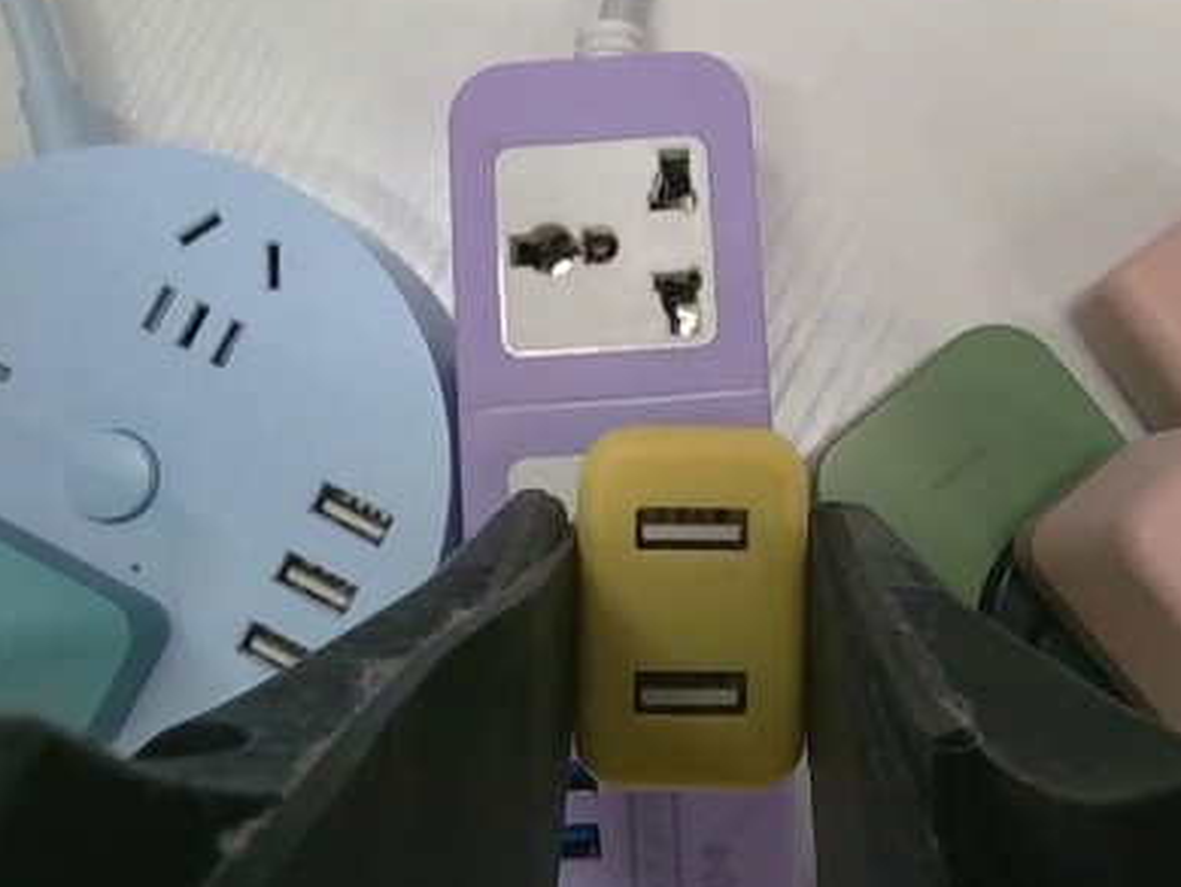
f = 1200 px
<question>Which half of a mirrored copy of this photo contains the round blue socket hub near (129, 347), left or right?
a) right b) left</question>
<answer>a</answer>
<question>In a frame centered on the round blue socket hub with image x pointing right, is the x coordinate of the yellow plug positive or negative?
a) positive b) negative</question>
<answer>a</answer>
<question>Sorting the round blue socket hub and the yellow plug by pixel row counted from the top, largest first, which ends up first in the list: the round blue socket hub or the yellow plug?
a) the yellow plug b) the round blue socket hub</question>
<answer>a</answer>
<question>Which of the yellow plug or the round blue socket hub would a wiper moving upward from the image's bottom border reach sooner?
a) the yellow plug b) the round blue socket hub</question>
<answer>a</answer>
